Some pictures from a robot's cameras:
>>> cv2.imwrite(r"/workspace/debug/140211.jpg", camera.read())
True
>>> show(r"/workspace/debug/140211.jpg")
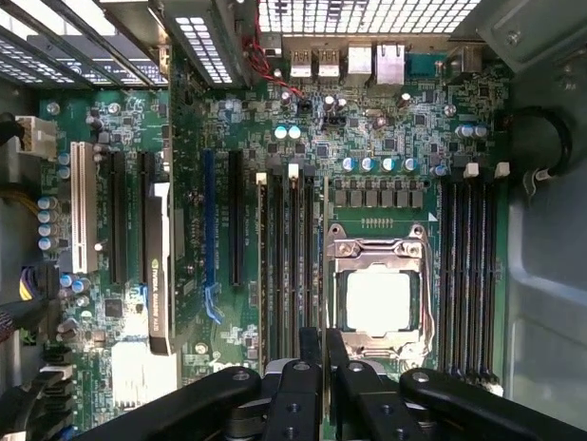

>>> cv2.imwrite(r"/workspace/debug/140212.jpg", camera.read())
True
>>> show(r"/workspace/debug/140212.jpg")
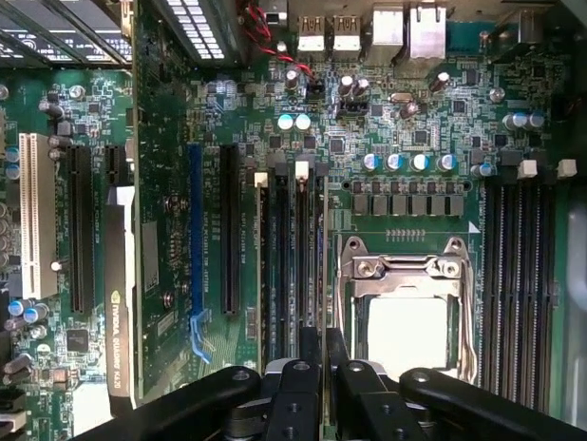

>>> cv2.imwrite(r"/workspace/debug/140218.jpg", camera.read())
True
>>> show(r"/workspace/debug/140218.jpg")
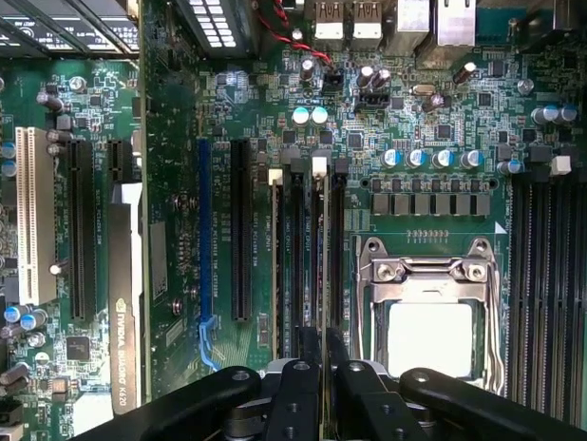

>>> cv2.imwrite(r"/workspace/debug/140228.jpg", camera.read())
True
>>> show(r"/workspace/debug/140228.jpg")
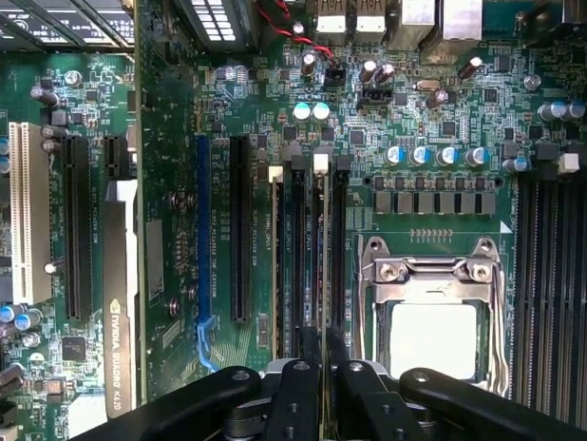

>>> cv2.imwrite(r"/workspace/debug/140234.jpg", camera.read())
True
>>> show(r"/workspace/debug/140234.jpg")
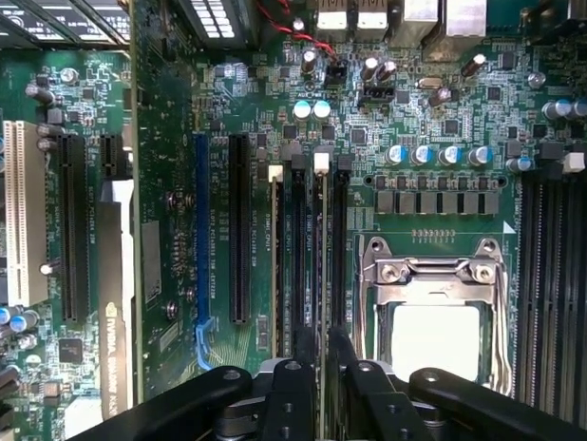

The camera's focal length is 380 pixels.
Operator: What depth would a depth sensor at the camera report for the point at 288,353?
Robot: 183 mm
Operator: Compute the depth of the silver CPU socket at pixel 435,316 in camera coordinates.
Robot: 181 mm
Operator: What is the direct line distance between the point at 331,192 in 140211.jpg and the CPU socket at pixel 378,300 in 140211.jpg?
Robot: 80 mm
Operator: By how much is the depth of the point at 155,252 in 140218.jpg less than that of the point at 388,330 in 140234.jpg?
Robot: 54 mm
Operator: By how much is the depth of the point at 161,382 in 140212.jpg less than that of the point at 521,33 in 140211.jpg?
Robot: 24 mm
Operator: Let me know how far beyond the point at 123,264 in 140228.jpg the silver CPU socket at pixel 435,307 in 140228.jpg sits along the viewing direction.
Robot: 65 mm
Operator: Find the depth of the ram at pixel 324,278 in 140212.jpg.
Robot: 201 mm
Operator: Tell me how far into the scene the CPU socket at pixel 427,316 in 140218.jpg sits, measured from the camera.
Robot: 188 mm
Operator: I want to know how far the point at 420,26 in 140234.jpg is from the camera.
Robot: 160 mm
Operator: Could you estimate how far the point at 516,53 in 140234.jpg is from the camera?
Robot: 183 mm
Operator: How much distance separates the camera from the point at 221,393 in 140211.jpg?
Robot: 91 mm
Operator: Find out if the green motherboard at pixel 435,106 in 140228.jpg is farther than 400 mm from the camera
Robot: no
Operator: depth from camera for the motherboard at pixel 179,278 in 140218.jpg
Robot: 151 mm
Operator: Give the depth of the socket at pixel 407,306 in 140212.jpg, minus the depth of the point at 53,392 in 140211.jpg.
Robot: -48 mm
